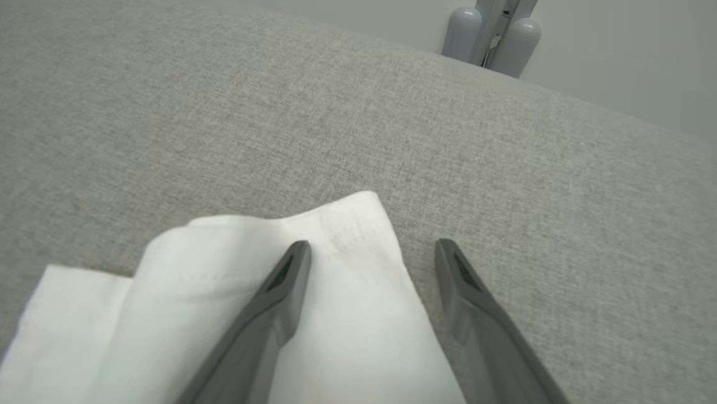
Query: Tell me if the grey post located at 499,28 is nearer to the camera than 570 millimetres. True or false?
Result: True.
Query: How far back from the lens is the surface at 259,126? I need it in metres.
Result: About 0.147 metres.
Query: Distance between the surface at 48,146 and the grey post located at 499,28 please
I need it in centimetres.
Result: About 41.1 centimetres.
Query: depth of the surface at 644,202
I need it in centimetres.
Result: About 13.9 centimetres.
